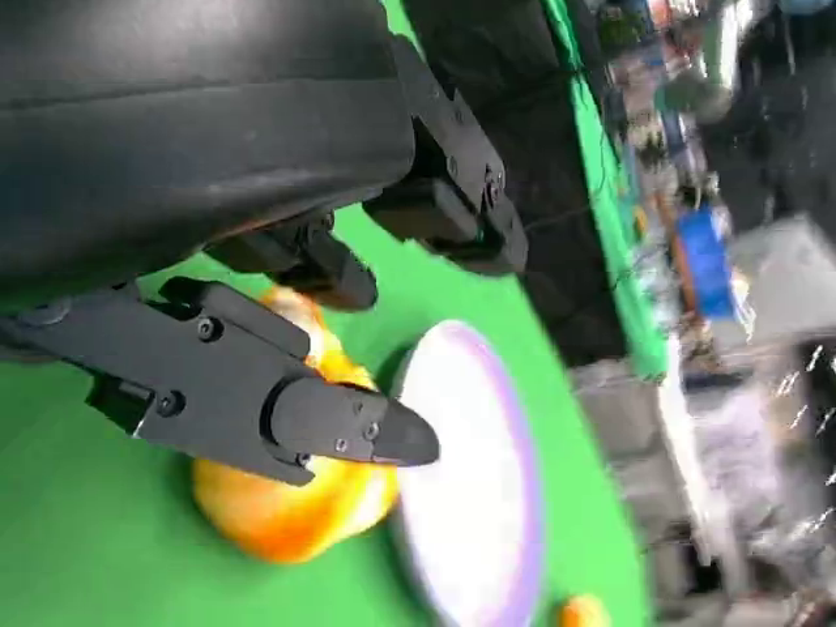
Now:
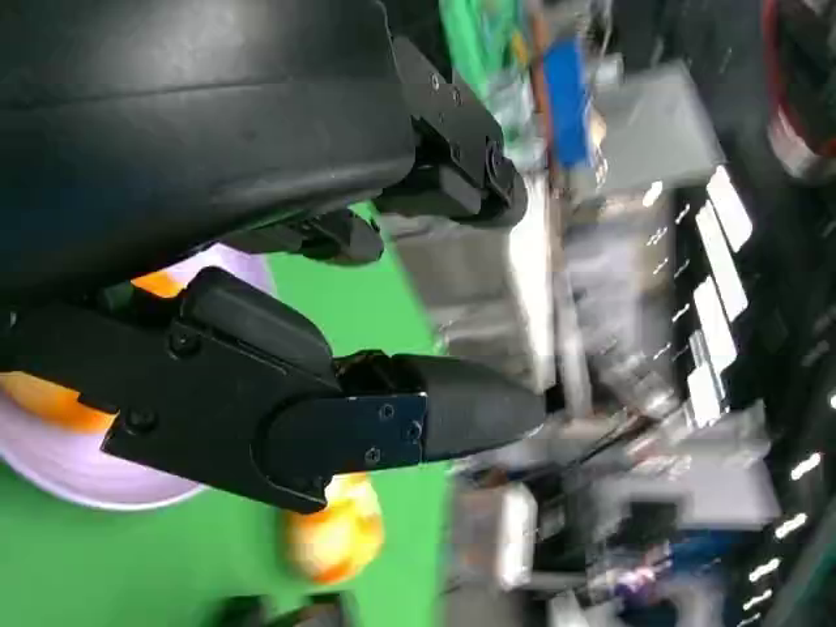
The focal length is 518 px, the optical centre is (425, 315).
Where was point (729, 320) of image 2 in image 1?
out of view
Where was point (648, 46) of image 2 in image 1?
[757, 204]
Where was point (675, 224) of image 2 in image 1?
[807, 371]
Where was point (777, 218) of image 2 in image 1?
out of view
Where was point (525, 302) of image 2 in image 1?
[677, 459]
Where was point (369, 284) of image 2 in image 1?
[571, 440]
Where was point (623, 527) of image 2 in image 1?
out of view
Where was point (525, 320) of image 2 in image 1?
[679, 479]
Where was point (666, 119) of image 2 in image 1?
[801, 271]
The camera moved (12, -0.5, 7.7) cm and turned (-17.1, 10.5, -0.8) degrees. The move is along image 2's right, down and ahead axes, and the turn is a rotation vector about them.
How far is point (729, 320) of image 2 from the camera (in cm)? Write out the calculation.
Same point in image 1: out of view, so can't triangulate
Depth ≈ 485.2 cm
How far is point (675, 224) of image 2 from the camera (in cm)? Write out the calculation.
Same point in image 1: (807, 371)
Lens distortion: small
Without the rotation = (807, 371) rotated by (17.1, -10.5, 0.8) degrees = (680, 221)
Shift in x = 680 - 675 = 5 px, too small to triangulate
Depth ≈ 516.4 cm
